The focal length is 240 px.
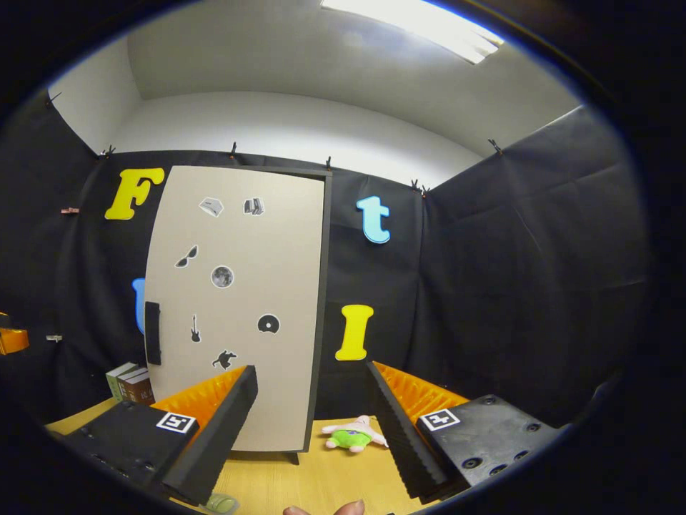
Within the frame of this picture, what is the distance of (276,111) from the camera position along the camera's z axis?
130.5cm

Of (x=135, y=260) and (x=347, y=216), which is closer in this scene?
(x=135, y=260)

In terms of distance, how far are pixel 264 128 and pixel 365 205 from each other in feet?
3.020

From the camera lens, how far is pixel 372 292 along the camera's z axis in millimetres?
1078

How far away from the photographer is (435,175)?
1680 mm

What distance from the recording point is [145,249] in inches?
26.89

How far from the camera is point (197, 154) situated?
0.882 metres

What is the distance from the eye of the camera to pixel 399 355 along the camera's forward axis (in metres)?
1.065

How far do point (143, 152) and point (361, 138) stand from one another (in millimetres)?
1459

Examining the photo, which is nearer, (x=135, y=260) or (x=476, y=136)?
(x=135, y=260)

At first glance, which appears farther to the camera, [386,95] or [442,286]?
[386,95]

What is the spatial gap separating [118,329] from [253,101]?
6.014ft

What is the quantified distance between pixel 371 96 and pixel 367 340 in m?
2.072

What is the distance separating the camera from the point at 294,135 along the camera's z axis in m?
1.322

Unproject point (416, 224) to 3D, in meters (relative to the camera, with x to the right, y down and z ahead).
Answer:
(0.395, -0.199, 1.174)

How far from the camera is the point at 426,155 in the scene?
1708mm

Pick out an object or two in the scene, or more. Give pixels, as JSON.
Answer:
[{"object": "cabinet door", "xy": [237, 307]}, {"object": "plush toy", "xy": [354, 435]}]

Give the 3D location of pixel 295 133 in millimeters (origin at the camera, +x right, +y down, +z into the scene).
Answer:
(-286, -960, 1327)
